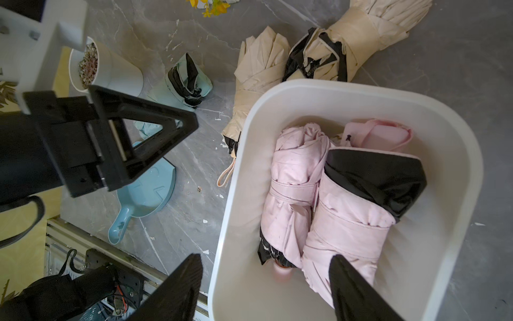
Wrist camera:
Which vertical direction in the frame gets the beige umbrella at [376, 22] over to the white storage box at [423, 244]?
Down
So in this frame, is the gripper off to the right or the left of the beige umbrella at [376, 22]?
Left
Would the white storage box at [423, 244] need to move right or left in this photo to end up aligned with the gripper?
Left
